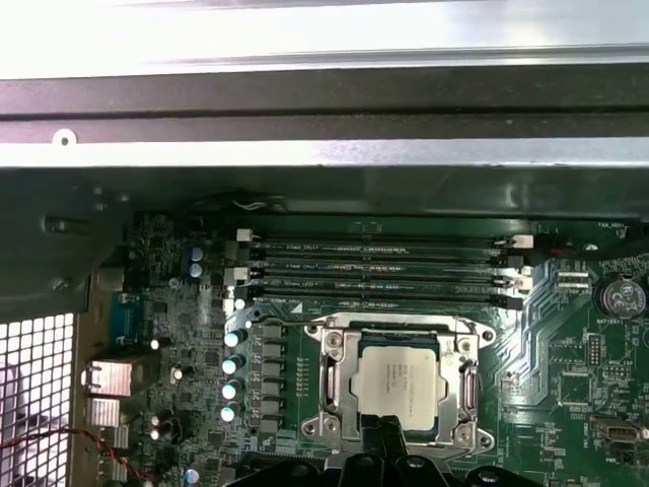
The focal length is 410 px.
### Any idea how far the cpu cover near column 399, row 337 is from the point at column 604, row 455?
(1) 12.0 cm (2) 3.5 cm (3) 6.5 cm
(1)

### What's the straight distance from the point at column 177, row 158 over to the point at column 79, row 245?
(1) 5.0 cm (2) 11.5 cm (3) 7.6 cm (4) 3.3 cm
(2)

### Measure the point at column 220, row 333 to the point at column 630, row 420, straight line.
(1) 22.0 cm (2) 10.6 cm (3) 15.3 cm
(1)

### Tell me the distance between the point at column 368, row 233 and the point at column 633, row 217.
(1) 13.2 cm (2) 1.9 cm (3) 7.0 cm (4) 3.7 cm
(1)

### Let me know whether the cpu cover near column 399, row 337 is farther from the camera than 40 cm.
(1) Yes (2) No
(2)

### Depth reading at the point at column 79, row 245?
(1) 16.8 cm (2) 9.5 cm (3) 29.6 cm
(1)

